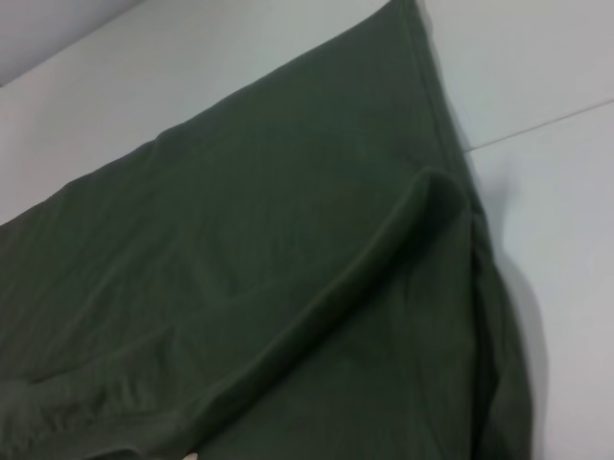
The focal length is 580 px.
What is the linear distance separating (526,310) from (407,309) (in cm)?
5.7

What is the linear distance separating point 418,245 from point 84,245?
12.84 inches

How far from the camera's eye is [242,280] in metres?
0.369

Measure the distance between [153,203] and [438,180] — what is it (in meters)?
0.264

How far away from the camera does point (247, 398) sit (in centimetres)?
30.3

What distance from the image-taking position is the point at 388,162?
0.369m

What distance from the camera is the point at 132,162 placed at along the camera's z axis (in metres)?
0.574

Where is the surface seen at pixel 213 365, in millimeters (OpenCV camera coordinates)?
(-56, 76, 333)

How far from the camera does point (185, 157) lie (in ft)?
1.709

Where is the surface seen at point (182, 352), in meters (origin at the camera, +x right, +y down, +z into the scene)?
(-0.079, 0.073, 0.355)

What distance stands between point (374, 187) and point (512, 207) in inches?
3.50

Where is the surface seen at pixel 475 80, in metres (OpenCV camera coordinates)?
(0.106, -0.099, 0.380)

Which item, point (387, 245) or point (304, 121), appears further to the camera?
point (304, 121)

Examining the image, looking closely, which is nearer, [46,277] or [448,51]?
[448,51]

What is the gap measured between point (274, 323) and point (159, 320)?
101 mm

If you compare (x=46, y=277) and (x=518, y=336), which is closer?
(x=518, y=336)

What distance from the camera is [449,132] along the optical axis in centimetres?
36.1

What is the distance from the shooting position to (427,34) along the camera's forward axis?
0.444 metres

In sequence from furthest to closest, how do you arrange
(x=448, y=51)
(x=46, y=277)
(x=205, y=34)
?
(x=205, y=34)
(x=46, y=277)
(x=448, y=51)

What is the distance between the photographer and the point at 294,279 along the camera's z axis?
34.4cm

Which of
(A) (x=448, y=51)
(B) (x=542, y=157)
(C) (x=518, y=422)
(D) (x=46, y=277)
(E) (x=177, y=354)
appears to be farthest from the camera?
(D) (x=46, y=277)

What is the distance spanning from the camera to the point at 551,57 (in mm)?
356

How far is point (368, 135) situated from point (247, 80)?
203 mm
